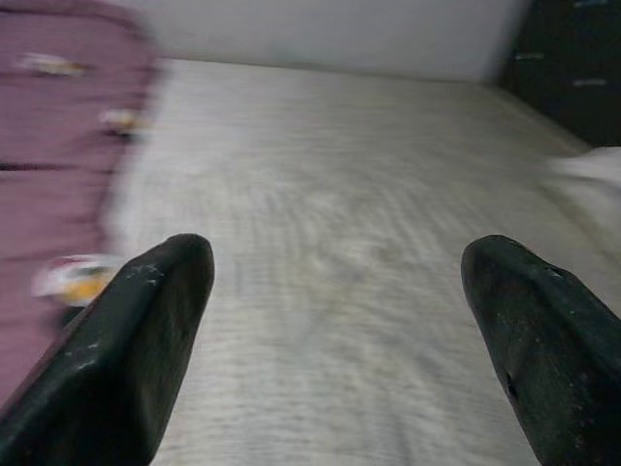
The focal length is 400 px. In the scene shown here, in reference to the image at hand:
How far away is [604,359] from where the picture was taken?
59mm

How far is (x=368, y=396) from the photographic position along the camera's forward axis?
0.46 metres

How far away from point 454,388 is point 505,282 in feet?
1.51

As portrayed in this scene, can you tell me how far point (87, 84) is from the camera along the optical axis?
0.93m

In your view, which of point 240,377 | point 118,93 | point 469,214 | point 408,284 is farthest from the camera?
point 118,93

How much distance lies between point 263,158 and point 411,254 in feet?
1.25

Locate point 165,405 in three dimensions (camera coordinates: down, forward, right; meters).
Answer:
(0.032, 0.075, -0.028)

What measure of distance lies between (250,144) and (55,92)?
1.465 feet

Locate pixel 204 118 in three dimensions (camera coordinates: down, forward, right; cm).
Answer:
(-27.5, 95.6, -26.4)

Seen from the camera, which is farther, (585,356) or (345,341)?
(345,341)

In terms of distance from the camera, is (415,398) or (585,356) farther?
(415,398)

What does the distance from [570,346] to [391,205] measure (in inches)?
28.83

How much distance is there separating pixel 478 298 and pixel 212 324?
0.46 meters

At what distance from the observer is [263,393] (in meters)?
0.45

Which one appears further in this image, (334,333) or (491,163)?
(491,163)

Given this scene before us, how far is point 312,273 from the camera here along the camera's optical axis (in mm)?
608

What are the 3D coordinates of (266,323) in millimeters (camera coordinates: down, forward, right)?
(119, 526, -63)

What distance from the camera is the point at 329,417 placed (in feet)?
1.44

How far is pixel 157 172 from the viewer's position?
2.478 ft

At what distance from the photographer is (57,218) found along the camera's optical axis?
0.57 m

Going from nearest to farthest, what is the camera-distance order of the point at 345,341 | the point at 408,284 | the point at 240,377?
the point at 240,377, the point at 345,341, the point at 408,284

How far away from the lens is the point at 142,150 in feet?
2.65

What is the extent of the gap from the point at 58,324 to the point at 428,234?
0.58m
